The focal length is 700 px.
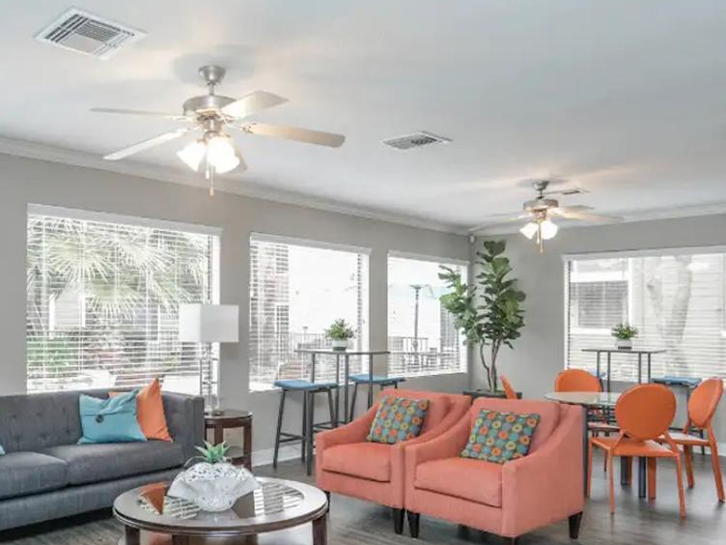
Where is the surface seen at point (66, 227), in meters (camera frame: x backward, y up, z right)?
(-5.23, 0.35, -2.29)

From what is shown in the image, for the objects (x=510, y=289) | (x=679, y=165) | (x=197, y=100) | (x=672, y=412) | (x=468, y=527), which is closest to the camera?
(x=197, y=100)

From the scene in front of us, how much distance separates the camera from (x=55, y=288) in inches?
201

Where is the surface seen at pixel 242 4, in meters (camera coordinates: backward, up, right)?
(-2.87, 1.08, -0.49)

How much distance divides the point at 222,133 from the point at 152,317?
110 inches

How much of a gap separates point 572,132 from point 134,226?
3385 mm

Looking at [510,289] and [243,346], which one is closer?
[243,346]

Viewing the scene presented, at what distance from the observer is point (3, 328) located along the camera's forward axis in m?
4.72

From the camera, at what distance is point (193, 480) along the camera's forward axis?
3.07 m

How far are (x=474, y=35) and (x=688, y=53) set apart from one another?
3.55 ft

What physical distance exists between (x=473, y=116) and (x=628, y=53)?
1125 mm

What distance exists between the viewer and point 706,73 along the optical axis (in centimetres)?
389

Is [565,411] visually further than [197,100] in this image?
Yes

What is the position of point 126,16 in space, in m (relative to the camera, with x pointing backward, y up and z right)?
(-2.93, 1.07, -1.00)

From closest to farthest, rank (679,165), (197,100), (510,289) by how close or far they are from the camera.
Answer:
(197,100) < (679,165) < (510,289)

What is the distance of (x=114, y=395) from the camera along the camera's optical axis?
497 cm

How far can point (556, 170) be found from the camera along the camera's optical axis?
6.18 meters

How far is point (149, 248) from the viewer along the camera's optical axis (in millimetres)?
5782

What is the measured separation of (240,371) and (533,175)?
312 centimetres

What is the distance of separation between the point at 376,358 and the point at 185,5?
557 cm

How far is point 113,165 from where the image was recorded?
5448mm

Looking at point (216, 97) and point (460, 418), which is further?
point (460, 418)

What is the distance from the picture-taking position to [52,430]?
461 cm
